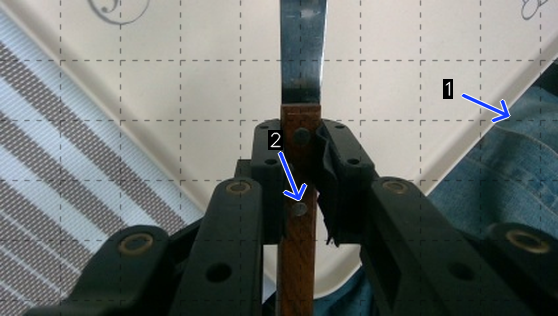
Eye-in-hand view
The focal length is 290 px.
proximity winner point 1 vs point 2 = point 2
